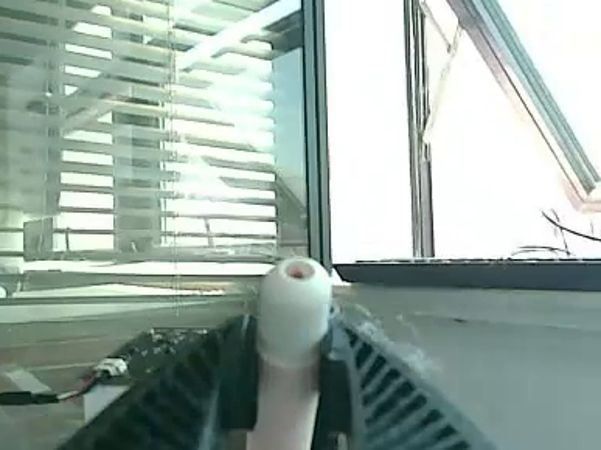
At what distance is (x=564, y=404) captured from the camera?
1.989ft

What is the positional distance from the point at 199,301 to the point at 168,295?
38mm

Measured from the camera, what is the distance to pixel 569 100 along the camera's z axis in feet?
2.513

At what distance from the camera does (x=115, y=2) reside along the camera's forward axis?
0.783 metres

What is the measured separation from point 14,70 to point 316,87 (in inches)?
13.39

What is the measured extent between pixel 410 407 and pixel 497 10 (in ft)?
2.650

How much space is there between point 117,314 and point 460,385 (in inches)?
14.47

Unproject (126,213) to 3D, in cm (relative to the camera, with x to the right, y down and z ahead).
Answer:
(-19.1, -1.3, 77.9)

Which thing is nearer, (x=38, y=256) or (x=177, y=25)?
(x=38, y=256)

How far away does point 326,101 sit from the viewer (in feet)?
2.791

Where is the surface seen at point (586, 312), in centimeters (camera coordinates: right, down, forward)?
(23.6, 7.2, 57.4)

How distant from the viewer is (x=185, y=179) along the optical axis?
819 millimetres

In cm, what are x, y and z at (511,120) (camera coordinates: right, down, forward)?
(25.2, -12.5, 82.4)

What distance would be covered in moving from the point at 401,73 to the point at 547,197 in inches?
9.55

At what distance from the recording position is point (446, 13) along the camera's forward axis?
83.7 cm

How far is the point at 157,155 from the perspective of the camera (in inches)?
31.58

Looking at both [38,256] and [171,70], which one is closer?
[38,256]

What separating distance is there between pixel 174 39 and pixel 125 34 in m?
0.057

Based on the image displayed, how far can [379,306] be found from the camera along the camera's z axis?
81.6cm

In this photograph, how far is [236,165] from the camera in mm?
854

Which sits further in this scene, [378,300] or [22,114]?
[378,300]
